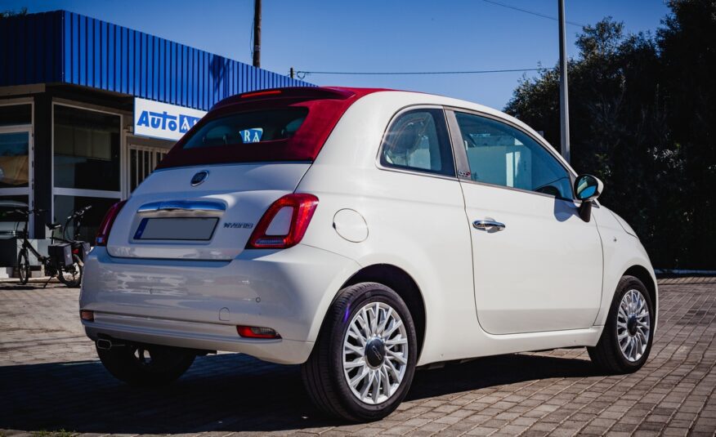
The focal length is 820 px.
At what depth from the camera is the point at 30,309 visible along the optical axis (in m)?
10.8

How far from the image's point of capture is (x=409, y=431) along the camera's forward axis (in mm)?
4168

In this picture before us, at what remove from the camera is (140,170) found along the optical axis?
20266mm

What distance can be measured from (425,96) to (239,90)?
50.2ft

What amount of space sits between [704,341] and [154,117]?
12.4m

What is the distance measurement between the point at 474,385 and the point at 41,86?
44.2 feet

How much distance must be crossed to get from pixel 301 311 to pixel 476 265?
1.33m

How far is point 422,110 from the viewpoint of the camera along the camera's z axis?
4992mm

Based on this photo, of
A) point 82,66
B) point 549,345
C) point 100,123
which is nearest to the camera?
point 549,345

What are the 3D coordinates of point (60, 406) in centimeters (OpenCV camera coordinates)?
(-173, 109, 477)

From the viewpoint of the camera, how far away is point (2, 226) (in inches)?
656

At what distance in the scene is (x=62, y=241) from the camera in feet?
48.7

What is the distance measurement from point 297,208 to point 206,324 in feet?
2.46

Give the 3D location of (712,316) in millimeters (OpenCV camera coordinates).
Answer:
(4488, 1242, 10422)

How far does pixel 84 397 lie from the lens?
505cm

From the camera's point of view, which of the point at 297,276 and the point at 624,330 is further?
the point at 624,330

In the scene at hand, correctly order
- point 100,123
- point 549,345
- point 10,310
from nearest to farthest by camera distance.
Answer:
point 549,345 < point 10,310 < point 100,123

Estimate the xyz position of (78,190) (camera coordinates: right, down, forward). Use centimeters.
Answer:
(-598, -59, 1756)

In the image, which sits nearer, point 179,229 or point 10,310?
point 179,229

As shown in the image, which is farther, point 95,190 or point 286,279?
point 95,190

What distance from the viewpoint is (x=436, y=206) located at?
4.69 meters

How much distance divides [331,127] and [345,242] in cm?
72

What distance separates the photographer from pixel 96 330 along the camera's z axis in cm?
464
